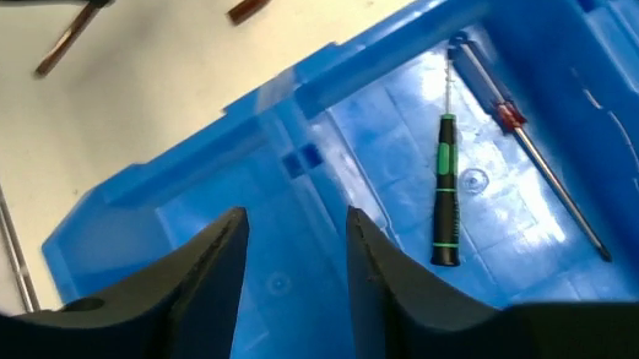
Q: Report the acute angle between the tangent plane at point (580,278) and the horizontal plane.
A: 0 degrees
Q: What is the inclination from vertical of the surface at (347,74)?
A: 7 degrees
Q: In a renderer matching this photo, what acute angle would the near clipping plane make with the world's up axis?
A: 77 degrees
